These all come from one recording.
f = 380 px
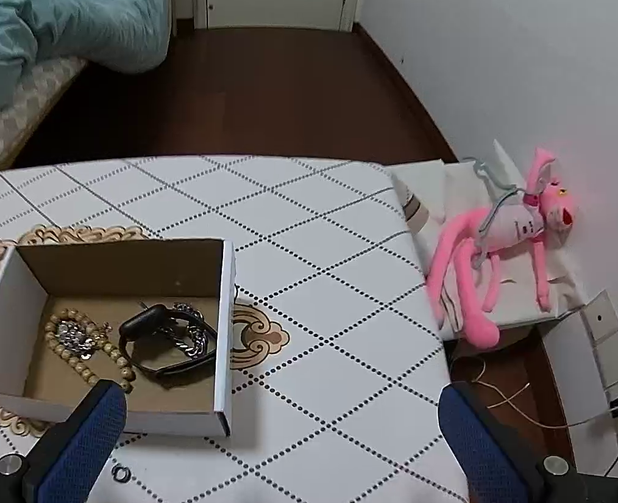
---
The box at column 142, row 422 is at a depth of 19.7 centimeters.
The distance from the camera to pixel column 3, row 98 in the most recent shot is 45.9 centimeters.
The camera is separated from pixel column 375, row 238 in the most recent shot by 36.9 centimeters.
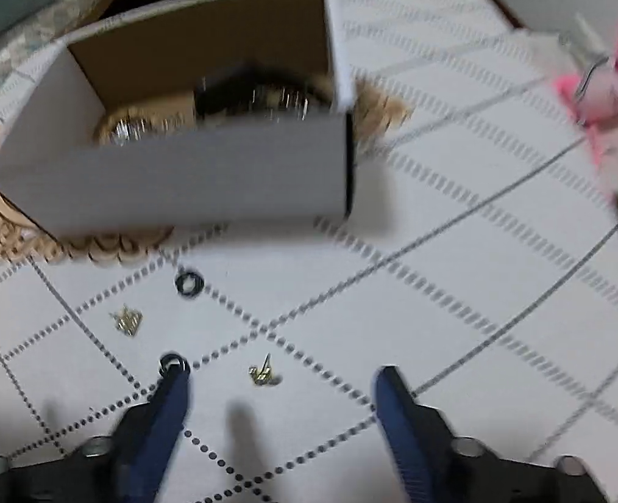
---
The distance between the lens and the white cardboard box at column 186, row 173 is 15.0 centimeters.
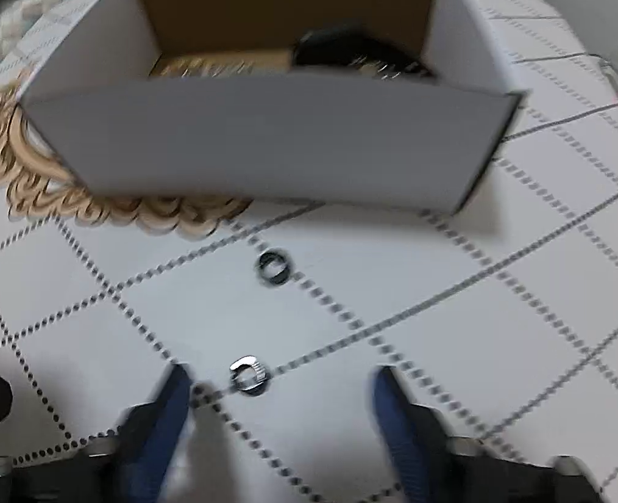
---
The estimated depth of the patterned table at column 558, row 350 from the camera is 13.2 centimeters.
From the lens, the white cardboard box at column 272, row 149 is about 13.2 centimeters away.
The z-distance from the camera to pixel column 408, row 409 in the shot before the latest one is 8.7 centimeters.
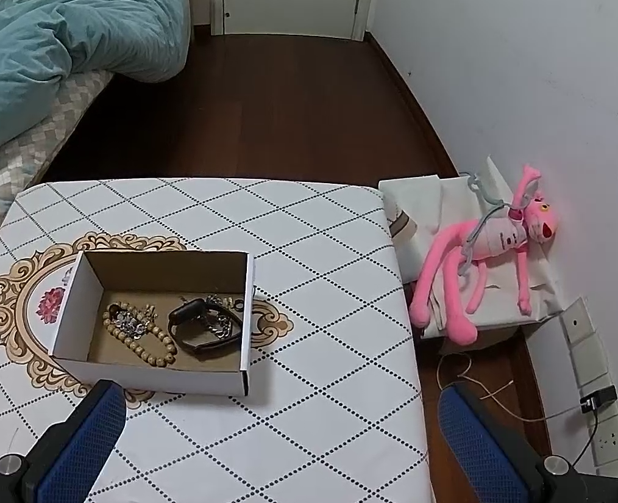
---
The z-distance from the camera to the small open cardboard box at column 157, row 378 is 29.4 centimeters.
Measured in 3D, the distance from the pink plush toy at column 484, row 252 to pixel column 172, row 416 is 73.0 centimeters.
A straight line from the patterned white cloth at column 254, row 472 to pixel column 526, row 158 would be 91.0 centimeters long.
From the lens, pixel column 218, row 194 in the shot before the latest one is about 16.3 centimeters away.
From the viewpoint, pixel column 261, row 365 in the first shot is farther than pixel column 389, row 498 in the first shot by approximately 5.5 centimeters.
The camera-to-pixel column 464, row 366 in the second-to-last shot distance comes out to 13.1 centimeters.
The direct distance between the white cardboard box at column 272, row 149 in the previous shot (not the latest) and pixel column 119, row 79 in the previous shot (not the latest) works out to 11.5 centimeters.
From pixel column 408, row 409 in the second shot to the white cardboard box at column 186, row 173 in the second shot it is 12.3 centimeters.
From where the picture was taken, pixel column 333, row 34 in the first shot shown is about 200.5 centimeters away.
